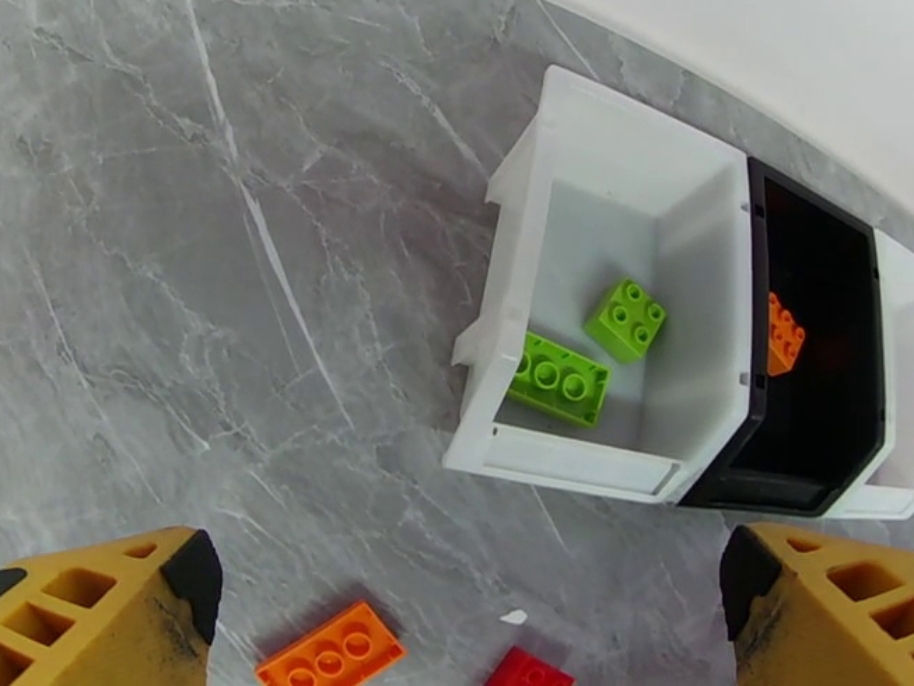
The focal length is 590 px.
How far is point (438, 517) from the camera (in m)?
0.258
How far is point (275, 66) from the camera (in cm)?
30.6
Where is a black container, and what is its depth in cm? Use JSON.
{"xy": [812, 430], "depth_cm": 31.2}
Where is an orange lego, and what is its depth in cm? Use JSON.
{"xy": [345, 651], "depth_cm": 21.2}
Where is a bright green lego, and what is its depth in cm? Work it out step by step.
Location: (559, 382)
Edges: (547, 413), (572, 352)
Apparent size = sqrt((572 - 547)^2 + (413 - 352)^2) = 66 px
True size: about 3.3 cm
Depth = focal length * true size / apparent size = 590 * 3.3 / 66 = 29.5 cm
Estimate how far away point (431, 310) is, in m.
0.290
